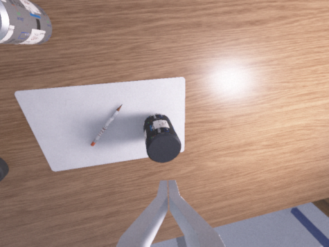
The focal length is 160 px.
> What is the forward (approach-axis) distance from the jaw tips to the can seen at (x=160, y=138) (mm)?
172 mm.
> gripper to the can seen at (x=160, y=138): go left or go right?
Left.
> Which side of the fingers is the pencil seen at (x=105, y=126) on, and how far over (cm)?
14.7 cm left.
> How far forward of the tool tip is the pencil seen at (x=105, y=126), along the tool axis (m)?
0.252 m.
